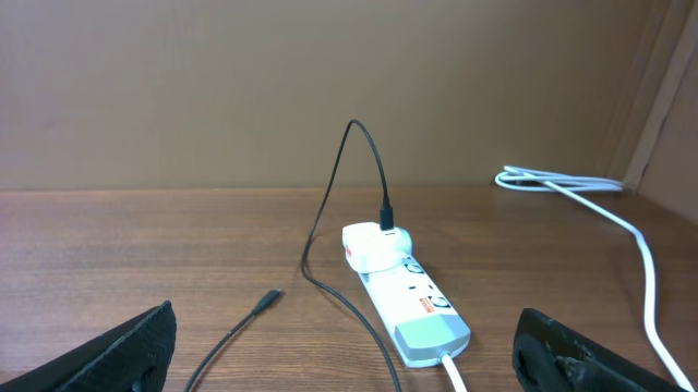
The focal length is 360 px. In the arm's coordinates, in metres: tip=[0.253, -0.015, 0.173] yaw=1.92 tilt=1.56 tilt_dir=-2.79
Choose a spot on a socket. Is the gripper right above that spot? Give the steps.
Socket: at (420, 310)
Spot straight below the gripper: below the image
Error right in the image ~ 0.066 m
Error up in the image ~ 0.174 m
Image right, in the arm's axes = (cos(yaw), sin(yaw)) = (cos(1.92), sin(1.92)) = (-0.342, 0.940)
Image up, in the arm's axes = (-sin(yaw), cos(yaw)) = (-0.940, -0.342)
Move = error right * image right + error up * image up = 0.066 * (-0.342, 0.940) + 0.174 * (-0.940, -0.342) = (-0.186, 0.003) m
Target = tip + move = (0.253, -0.015) + (-0.186, 0.003) = (0.067, -0.012) m
Distance to move = sqrt((-0.186)**2 + 0.003**2) = 0.186 m
Lined up (within 0.02 m)? 0.186 >= 0.02, so no
